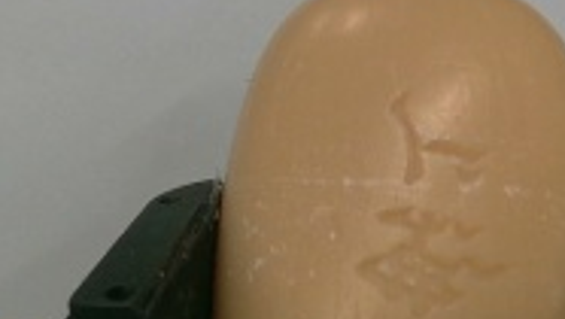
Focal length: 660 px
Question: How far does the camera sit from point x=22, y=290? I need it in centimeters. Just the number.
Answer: 15.4

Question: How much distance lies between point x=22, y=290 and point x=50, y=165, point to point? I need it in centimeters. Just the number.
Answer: 3.3

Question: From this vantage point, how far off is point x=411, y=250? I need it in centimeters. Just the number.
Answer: 7.5

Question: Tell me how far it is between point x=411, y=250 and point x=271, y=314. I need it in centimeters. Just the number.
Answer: 1.8

